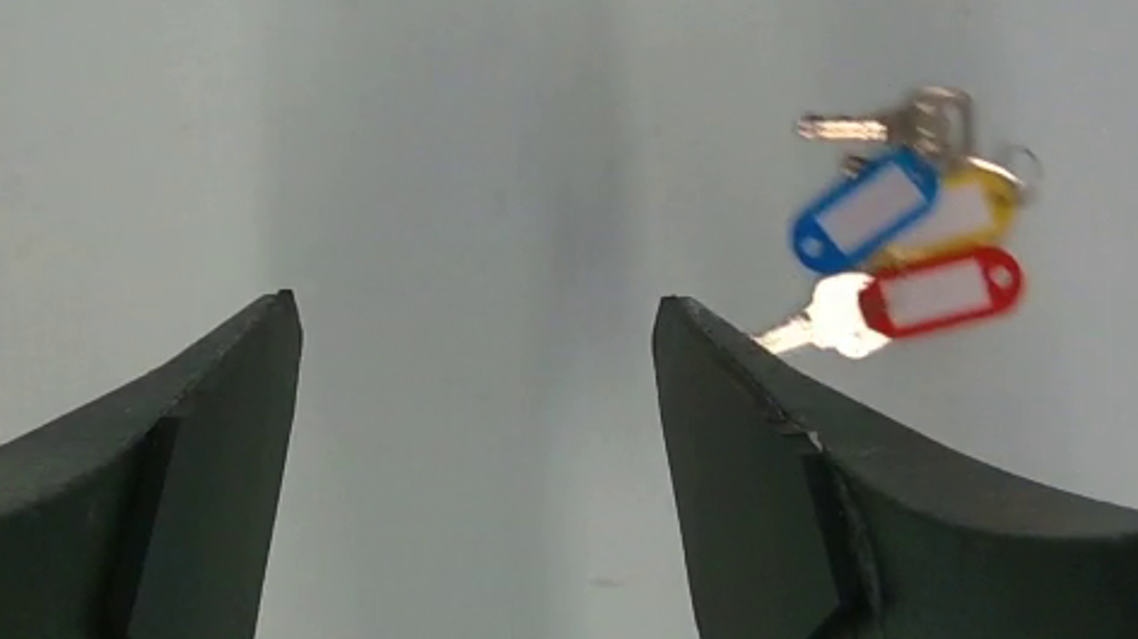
<question>Would turning the camera left reduce the error in centring the red key at (941, 292)? Return JSON.</question>
<answer>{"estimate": "no"}</answer>
<question>Within the frame, could more equal-width items be lined up side by side to the left of the red key at (941, 292) than to its right? Return JSON.</question>
<answer>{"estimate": "yes"}</answer>
